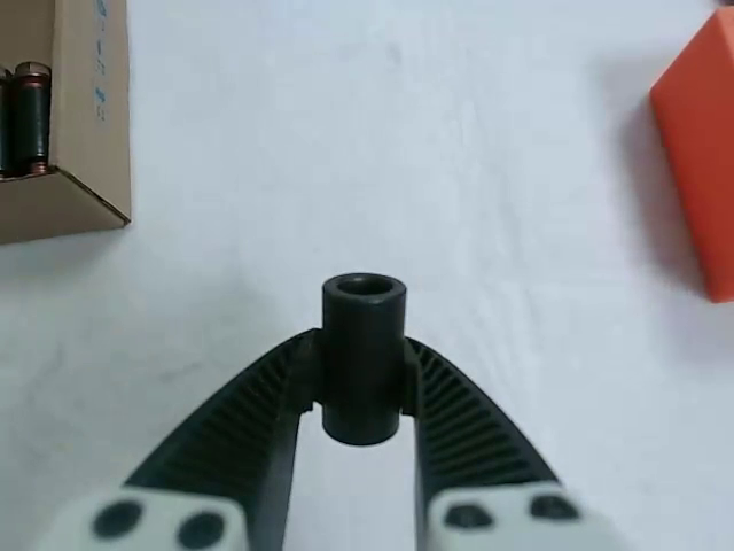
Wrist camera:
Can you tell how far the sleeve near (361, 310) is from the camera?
~12.0cm
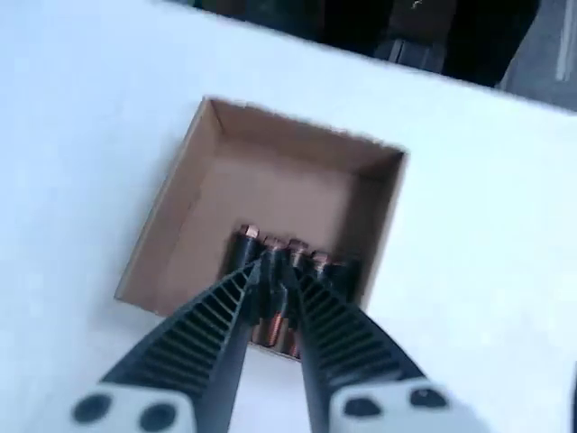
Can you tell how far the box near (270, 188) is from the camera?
~32.0cm
